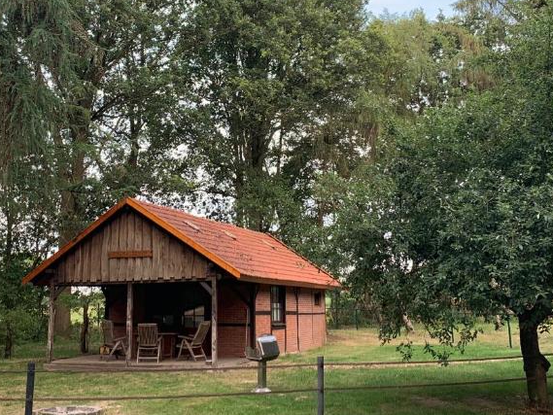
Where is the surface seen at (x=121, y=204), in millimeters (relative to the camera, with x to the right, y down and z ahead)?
(-4035, -73, 17316)

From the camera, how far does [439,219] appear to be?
390 inches

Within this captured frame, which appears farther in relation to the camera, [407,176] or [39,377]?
[39,377]

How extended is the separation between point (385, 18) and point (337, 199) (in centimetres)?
1962

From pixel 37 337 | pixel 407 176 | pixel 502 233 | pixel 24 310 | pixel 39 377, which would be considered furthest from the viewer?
pixel 37 337

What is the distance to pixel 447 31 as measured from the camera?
28.6 meters

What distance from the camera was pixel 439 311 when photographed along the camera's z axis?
1011 cm

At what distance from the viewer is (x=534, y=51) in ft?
34.5

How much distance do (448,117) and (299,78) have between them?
1682cm

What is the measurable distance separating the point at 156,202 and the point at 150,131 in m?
2.95

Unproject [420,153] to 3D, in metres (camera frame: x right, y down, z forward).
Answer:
(2.28, -0.89, 11.01)

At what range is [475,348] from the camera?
20918 mm

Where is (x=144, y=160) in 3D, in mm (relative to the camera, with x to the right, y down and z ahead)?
(-5267, -1853, 26376)

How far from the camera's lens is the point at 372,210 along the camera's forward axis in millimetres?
11107

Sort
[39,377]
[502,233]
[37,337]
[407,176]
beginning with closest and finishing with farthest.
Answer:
[502,233] → [407,176] → [39,377] → [37,337]

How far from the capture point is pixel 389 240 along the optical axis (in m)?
10.8

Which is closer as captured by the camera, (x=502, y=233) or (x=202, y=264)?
(x=502, y=233)

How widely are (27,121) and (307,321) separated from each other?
1460cm

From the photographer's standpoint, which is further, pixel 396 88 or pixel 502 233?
pixel 396 88

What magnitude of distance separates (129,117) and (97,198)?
4124 millimetres

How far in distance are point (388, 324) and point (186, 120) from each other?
53.2 ft

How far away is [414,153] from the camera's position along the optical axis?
36.5 ft

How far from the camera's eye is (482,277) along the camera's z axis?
9222 millimetres
